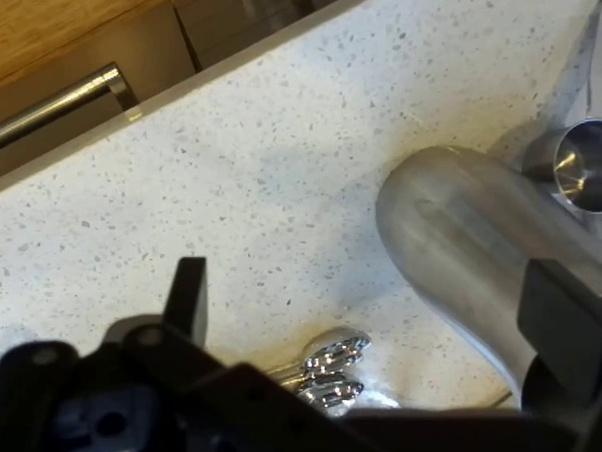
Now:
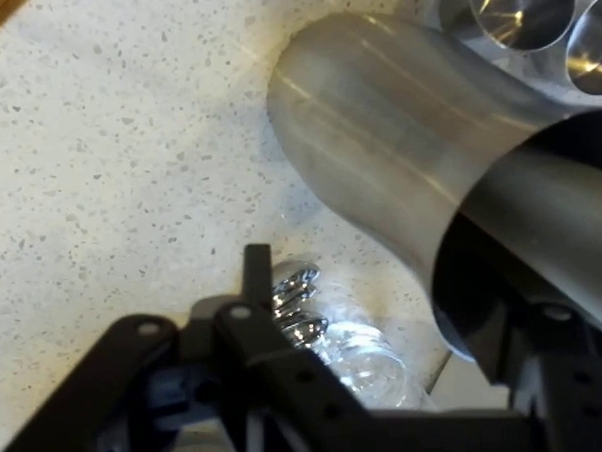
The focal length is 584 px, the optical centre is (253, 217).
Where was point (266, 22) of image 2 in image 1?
[389, 135]
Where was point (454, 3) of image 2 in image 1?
[535, 158]
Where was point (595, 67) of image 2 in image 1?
out of view
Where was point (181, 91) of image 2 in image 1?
[309, 170]
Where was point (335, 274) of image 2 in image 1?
[378, 348]
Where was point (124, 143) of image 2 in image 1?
[252, 198]
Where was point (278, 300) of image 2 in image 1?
[328, 358]
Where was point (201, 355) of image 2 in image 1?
on the gripper
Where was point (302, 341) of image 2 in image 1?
[338, 398]
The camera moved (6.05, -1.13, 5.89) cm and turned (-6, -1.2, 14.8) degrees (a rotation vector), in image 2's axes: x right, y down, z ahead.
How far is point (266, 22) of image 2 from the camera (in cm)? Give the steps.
In image 1: (389, 135)
Lens distortion: small
Corrected for the turn = (389, 135) rotated by (6, 1.2, -14.8) degrees = (371, 37)
Disparity in x = 371 − 266 = 105 px
Pixels from centre = 371 − 253 = 118 px
Depth = (focal length × move right − pixels from centre × move ahead) / disparity = (584 × 6.05 − 118 × 5.89) / 105 = (3533.2 − 695.02) / 105 = 2838.18 / 105 = 27.0 cm
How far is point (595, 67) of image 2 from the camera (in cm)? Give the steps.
In image 1: out of view, so can't triangulate
Estimated depth ≈ 31.5 cm
